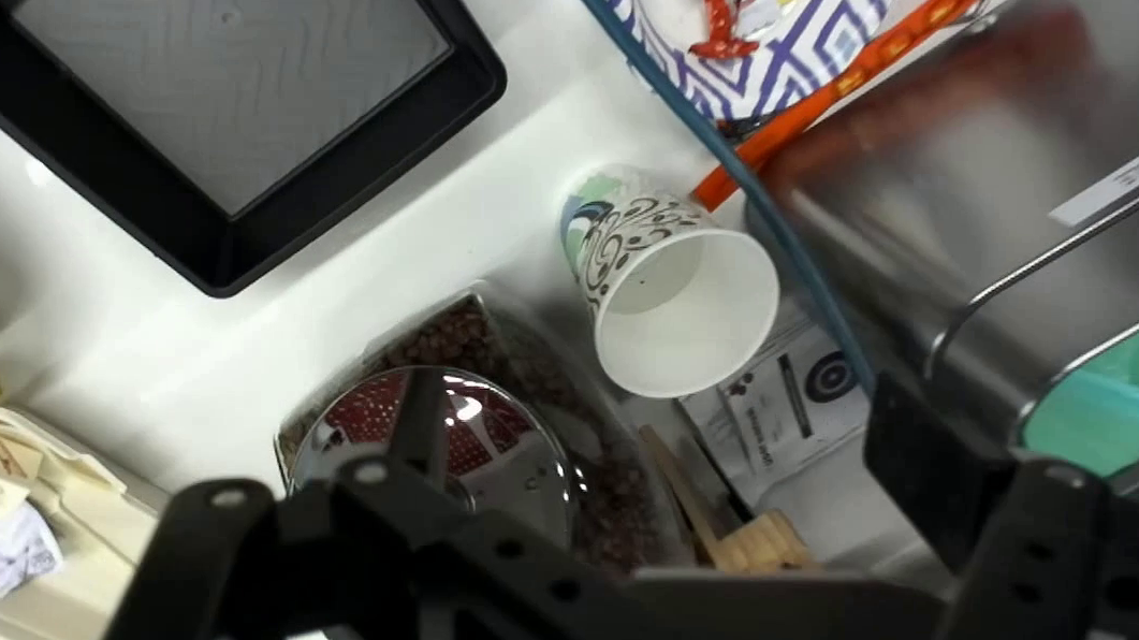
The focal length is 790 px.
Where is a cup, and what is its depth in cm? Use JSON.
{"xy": [675, 274], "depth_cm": 41.4}
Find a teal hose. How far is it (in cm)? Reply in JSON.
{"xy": [613, 30], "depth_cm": 34.3}
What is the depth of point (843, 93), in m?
0.43
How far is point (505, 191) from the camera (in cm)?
42.5
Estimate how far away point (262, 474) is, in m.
0.49
